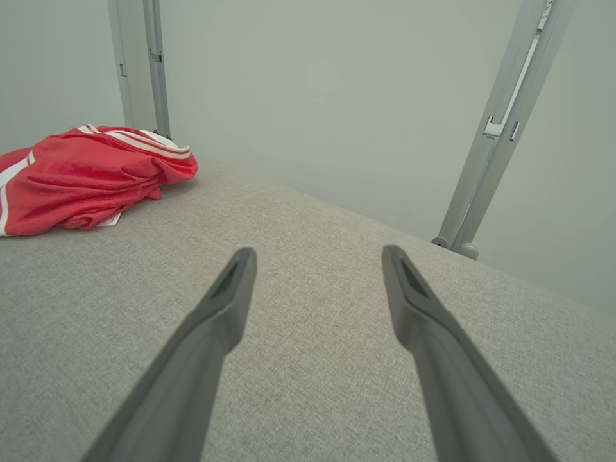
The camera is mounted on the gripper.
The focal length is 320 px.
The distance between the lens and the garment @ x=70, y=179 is 339 millimeters.
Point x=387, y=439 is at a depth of 192 millimeters.
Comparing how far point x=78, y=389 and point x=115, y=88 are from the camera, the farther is point x=115, y=88.
